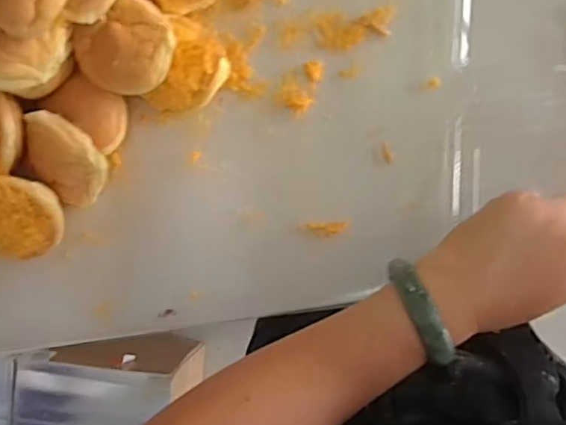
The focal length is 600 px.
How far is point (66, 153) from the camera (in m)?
0.461
